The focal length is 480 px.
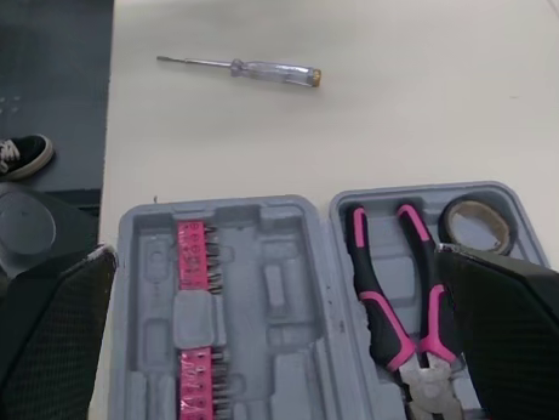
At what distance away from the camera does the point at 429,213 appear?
0.996ft

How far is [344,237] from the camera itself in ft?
0.956

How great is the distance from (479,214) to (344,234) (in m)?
0.089

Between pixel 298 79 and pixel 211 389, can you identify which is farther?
pixel 298 79

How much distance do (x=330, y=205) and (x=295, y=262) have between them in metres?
0.044

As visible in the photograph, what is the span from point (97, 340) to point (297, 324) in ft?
0.603

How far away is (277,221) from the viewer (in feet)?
0.959

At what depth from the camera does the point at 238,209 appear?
0.294 meters

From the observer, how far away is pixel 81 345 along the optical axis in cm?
7.8

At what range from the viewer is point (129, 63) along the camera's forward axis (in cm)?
38.2

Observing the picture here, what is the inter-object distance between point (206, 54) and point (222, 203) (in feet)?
0.518

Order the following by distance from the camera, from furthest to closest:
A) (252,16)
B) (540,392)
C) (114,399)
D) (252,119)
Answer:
(252,16) > (252,119) > (114,399) > (540,392)

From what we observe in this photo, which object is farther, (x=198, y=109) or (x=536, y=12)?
(x=536, y=12)

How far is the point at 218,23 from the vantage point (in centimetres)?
40.9

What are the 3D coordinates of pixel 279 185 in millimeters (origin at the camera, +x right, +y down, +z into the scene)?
(0, -16, 321)

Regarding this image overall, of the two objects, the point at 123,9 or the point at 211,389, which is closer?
the point at 211,389

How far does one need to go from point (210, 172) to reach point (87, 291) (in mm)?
245

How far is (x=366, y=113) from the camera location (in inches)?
14.23

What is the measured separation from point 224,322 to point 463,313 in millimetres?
183

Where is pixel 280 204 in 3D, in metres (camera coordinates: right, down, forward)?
(0.001, -0.003, 0.296)

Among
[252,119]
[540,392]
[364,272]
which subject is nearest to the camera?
[540,392]

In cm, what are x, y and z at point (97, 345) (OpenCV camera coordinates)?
(-3.4, 2.6, 8.7)

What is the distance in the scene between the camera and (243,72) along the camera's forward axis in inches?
14.75
